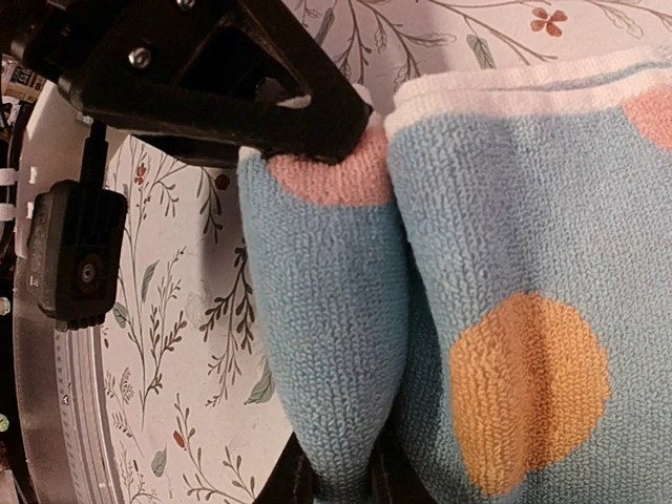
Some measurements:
Question: What's the 3D distance point (450, 134) to point (295, 467) (centimeters)? Leave out the unit.
Answer: 8

Question: How far does point (295, 467) lie from the point of view of this shot (centimeters)? Leave out the unit.
Answer: 7

Question: Could you check if point (414, 206) is closer to the camera than 10 centimeters?
Answer: Yes.

Question: How far from the camera would you say point (476, 353) is (centimeters)? Leave out the unit.
Answer: 7

Question: How far is point (476, 353) from point (414, 206) (centimeters)? Leave out the unit.
Answer: 4

Question: the depth at point (450, 134) (centimeters)? Leave out the unit.
Answer: 8

